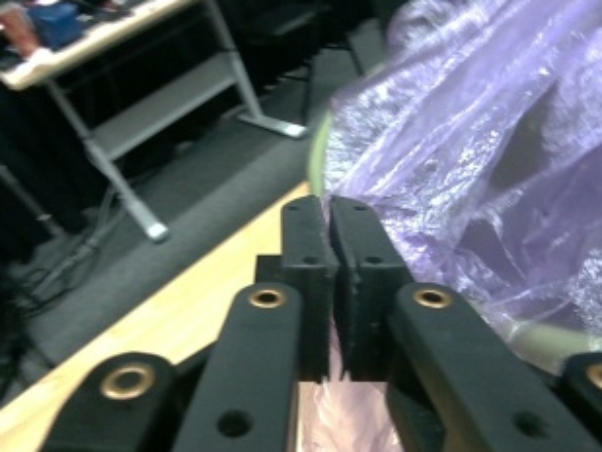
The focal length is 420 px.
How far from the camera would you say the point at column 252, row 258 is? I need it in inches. 17.8 in
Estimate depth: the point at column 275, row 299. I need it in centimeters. 7.5 cm
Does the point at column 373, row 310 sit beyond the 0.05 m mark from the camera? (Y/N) Y
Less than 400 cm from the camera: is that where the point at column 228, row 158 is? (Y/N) Y
